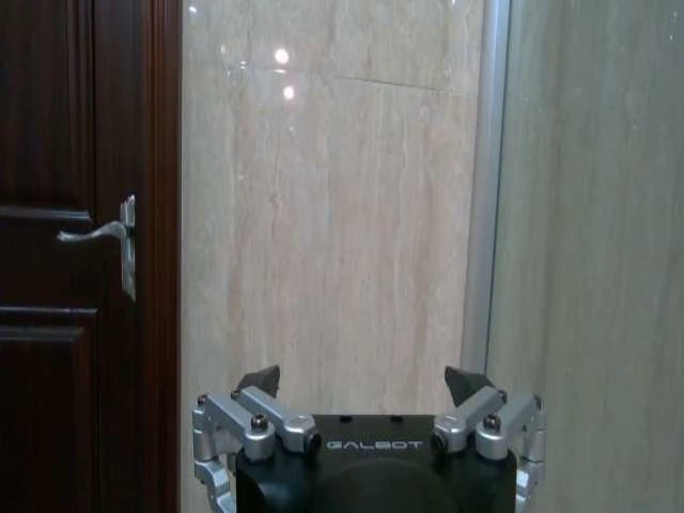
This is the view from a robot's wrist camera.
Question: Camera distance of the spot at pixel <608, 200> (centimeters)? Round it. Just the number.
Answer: 66

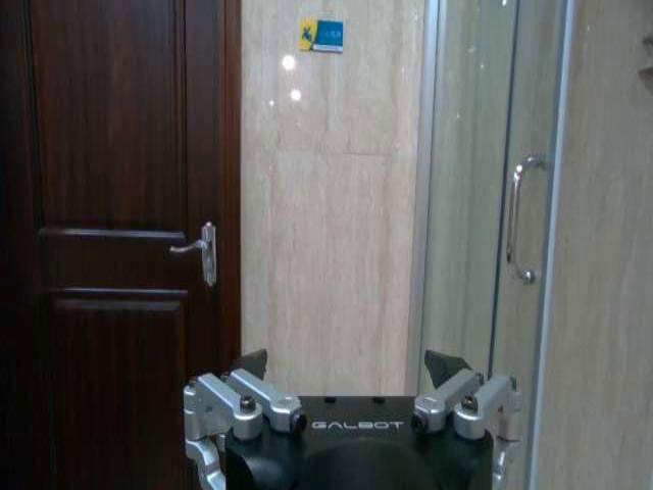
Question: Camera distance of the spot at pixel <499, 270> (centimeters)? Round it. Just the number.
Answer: 58

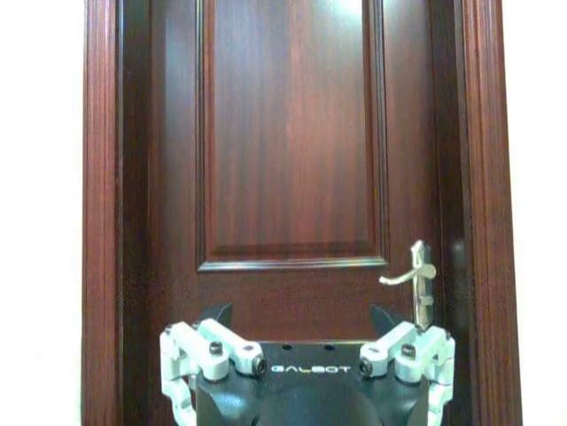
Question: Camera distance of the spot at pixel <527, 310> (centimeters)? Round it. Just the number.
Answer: 52

